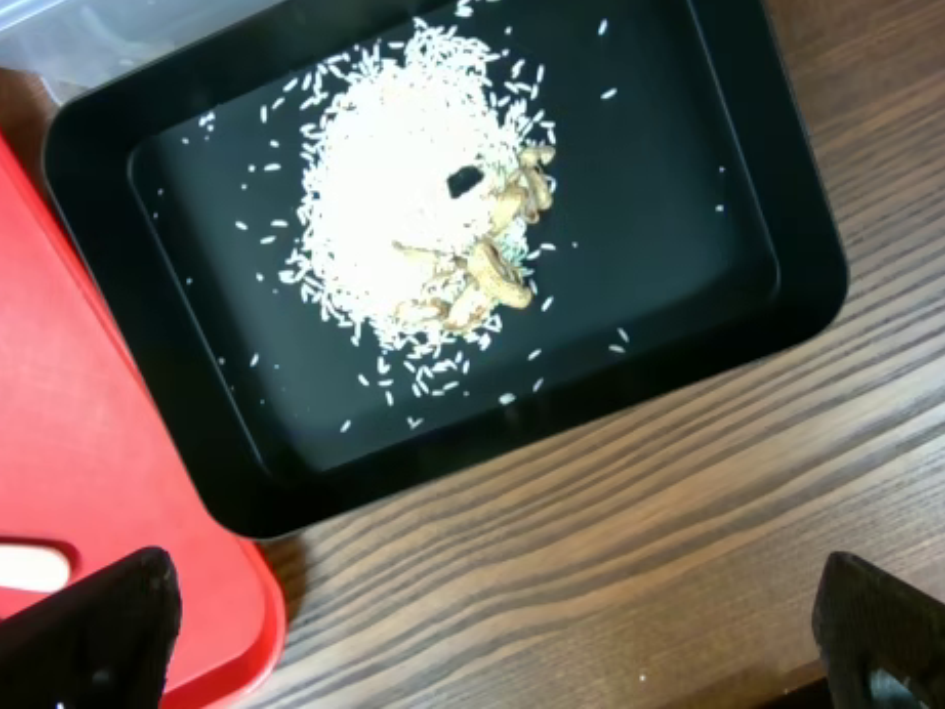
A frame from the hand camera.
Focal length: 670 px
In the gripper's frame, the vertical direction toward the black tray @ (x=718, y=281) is down.
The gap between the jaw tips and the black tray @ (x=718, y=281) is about 22.1 centimetres.
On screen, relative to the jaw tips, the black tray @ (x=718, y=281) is higher.
